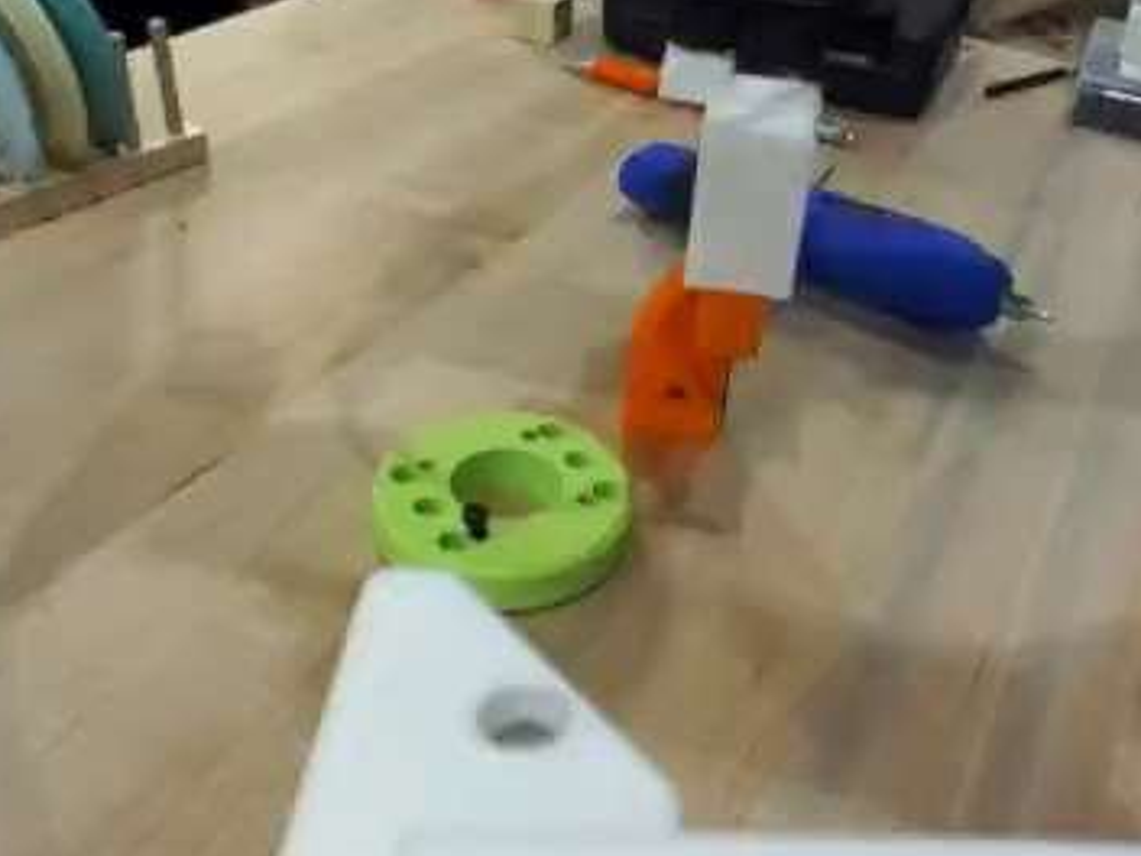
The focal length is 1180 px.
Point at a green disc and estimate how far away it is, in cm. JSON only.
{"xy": [500, 487], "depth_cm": 41.9}
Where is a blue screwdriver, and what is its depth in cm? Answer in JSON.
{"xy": [896, 264], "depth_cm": 53.8}
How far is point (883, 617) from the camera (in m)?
0.402
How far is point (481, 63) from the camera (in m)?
0.779
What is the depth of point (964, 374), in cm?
53.3
